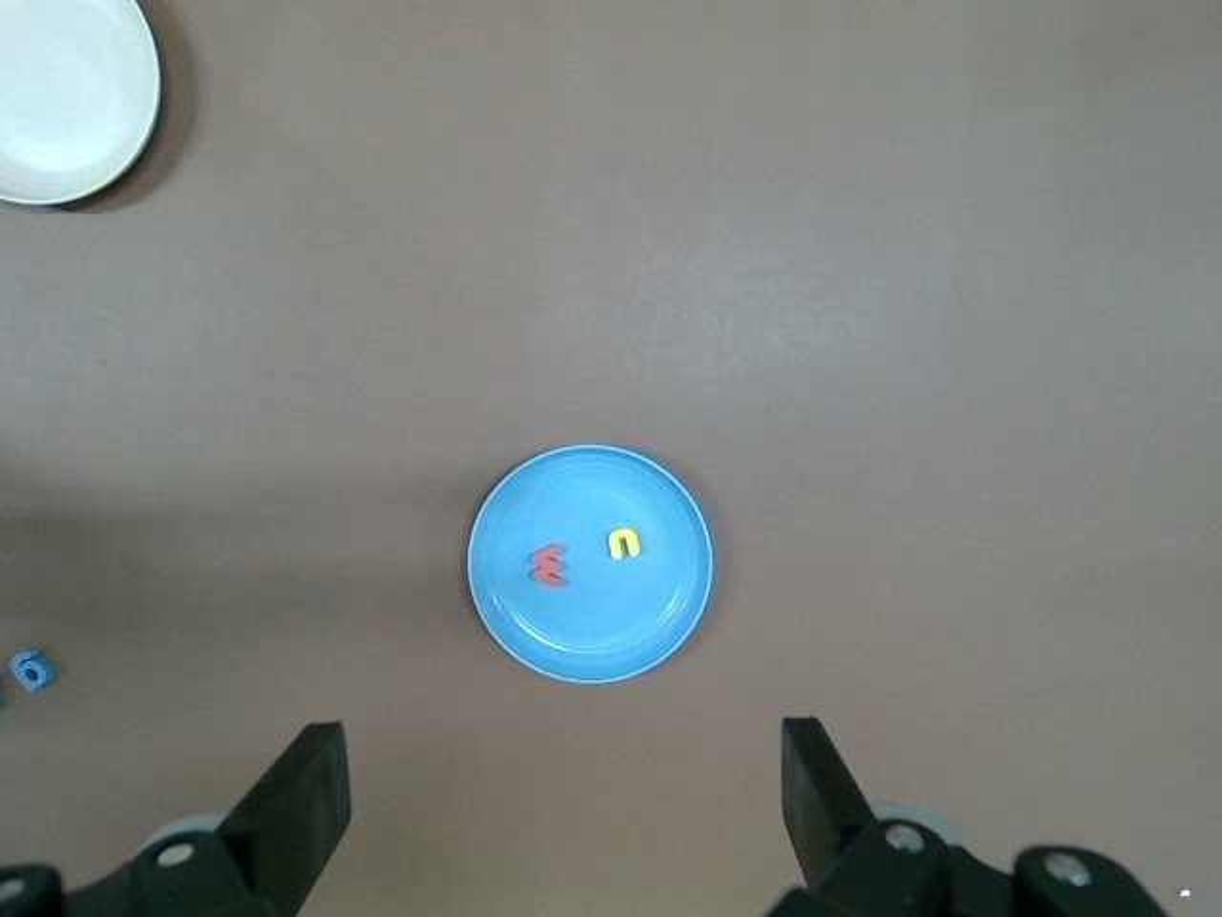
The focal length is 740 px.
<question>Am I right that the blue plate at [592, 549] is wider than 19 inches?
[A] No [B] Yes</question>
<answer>A</answer>
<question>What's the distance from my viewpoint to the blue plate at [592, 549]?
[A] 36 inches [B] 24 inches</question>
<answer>B</answer>
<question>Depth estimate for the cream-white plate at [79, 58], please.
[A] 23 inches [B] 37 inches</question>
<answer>A</answer>
